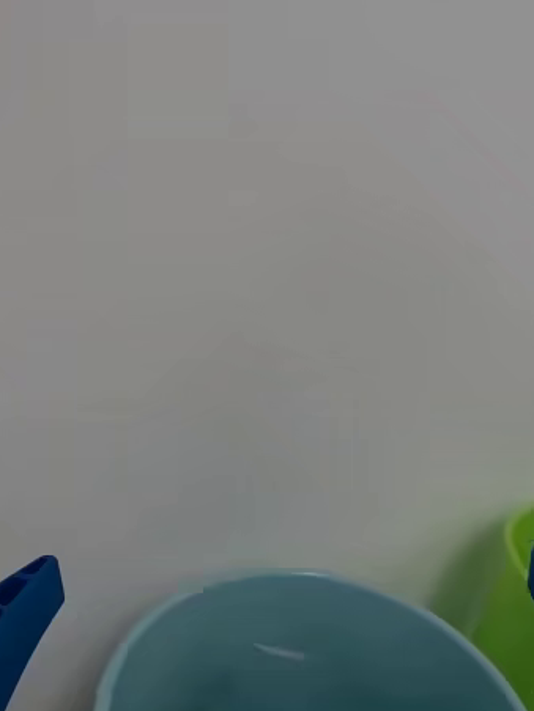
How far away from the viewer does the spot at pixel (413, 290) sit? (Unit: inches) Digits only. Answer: 11.4
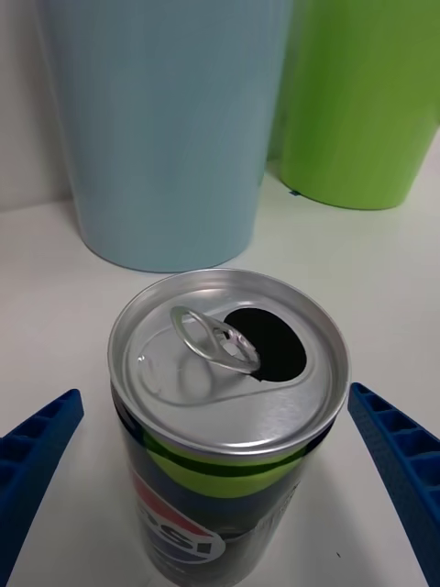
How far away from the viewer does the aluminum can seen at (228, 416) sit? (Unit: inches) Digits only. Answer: 2.7
